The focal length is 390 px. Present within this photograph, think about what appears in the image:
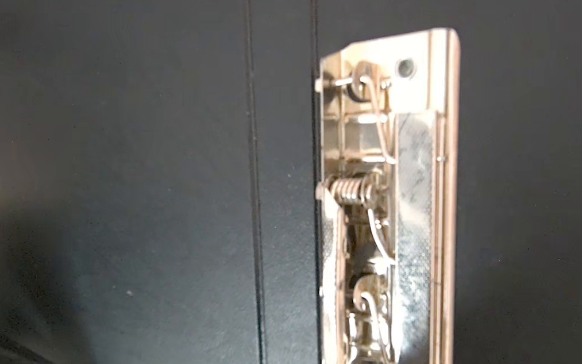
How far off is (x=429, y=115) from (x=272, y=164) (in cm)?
4.3

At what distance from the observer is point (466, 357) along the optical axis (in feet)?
0.28

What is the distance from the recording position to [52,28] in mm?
144

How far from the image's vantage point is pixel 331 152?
0.10 meters

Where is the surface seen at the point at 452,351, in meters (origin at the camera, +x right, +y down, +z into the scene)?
(0.039, 0.038, 0.085)

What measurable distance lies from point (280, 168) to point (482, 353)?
6.7 cm

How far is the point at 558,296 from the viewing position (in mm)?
76

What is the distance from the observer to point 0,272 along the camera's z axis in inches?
6.73

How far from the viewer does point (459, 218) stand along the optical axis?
0.08m

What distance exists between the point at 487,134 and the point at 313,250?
0.05 meters

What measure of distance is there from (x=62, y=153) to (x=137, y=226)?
0.04m

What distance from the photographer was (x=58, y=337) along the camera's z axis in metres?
0.16

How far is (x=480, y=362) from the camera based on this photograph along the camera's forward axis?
8.4 cm

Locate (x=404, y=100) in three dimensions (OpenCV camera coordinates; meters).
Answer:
(0.026, -0.017, 0.088)

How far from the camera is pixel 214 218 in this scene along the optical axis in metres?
0.12

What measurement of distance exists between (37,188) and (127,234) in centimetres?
4.5

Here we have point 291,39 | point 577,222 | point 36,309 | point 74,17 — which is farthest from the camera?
point 36,309

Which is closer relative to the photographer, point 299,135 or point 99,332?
point 299,135

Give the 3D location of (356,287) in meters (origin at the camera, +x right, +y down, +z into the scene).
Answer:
(0.016, 0.025, 0.092)

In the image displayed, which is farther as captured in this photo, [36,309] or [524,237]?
[36,309]

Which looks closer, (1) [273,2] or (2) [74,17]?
(1) [273,2]

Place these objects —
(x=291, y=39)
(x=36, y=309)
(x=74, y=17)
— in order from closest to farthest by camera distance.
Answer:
(x=291, y=39)
(x=74, y=17)
(x=36, y=309)

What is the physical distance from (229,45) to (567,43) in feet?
0.27
